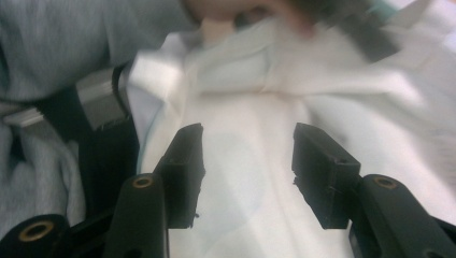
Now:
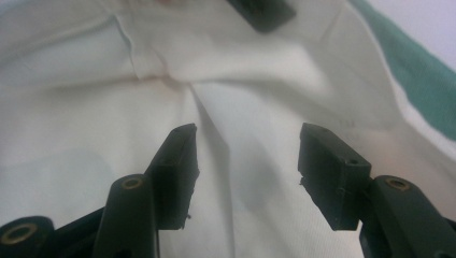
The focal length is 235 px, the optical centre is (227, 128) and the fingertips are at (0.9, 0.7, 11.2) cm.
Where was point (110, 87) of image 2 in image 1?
[240, 96]
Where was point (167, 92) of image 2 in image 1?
[282, 103]
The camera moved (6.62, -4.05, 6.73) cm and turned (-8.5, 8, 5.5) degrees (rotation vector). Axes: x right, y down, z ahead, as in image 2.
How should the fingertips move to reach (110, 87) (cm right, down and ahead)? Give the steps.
Match in image 1: (240, 96)
Lens distortion: small
Without the rotation = (240, 96) rotated by (8.5, -8, -5.5) degrees = (202, 60)
Disparity in x = 202 - 110 = 92 px
Pixels from centre = 202 - 227 = -25 px
Depth = (focal length · move right - pixels from centre · move ahead) / disparity = (235 · 6.62 - (-25) · 6.73) / 92 = (1555.7 - (-168.25)) / 92 = 1723.95 / 92 = 18.7 cm
Right of the camera = (x - centre x) · depth / focal length = (110 - 227) · 18.7 / 235 = -9.3 cm
Down from the camera = (y - centre y) · depth / focal length = (87 - 128) · 18.7 / 235 = -3.3 cm
Offset = (right, down, depth) - fingertips = (-9.3, -3.3, 18.7) - (0.9, 0.7, 11.2) = (-10.2, -4.0, 7.5) cm
Would closing now pinch that exact spot? no
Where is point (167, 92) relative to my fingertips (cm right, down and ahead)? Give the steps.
Match in image 1: (282, 103)
Lens distortion: small
Without the rotation = (282, 103) rotated by (8.5, -8, -5.5) degrees = (245, 64)
Disparity in x = 245 - 167 = 78 px
Pixels from centre = 245 - 227 = 18 px
Depth = (focal length · move right - pixels from centre · move ahead) / disparity = (235 · 6.62 - 18 · 6.73) / 78 = (1555.7 - 121.14) / 78 = 1434.56 / 78 = 18.4 cm
Right of the camera = (x - centre x) · depth / focal length = (167 - 227) · 18.4 / 235 = -4.7 cm
Down from the camera = (y - centre y) · depth / focal length = (92 - 128) · 18.4 / 235 = -2.8 cm
Offset = (right, down, depth) - fingertips = (-4.7, -2.8, 18.4) - (0.9, 0.7, 11.2) = (-5.6, -3.5, 7.2) cm
Would closing now pinch that exact spot? no
